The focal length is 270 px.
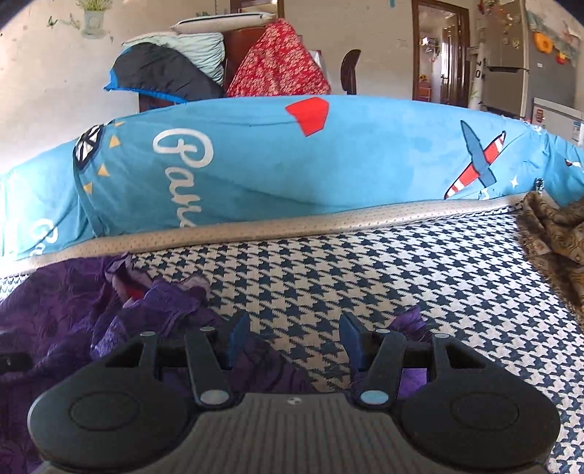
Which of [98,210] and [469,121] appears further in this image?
[469,121]

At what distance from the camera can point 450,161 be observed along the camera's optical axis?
37.3cm

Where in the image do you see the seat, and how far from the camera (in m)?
[365,277], 0.277 m

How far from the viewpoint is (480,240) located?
315mm

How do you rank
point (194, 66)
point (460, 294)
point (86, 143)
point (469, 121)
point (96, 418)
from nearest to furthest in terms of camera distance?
point (96, 418) < point (460, 294) < point (86, 143) < point (469, 121) < point (194, 66)

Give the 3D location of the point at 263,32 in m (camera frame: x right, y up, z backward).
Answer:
(-0.121, 0.894, -0.827)

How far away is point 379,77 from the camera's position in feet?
9.475

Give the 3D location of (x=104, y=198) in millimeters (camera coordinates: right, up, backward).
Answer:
(-273, 78, -317)

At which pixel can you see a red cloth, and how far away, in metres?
(277, 62), 0.898 metres

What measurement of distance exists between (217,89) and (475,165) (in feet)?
3.478

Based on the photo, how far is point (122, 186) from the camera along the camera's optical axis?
1.044ft

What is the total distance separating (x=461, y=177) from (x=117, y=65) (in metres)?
1.303

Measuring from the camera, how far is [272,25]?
2.651 feet

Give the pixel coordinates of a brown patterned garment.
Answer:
(551,237)

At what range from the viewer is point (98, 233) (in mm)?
331

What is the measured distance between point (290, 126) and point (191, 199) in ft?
0.537

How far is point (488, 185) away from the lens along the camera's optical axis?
0.392m

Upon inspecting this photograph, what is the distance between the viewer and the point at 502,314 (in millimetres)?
217

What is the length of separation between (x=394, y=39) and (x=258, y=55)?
2962 mm

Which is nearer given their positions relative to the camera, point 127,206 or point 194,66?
point 127,206
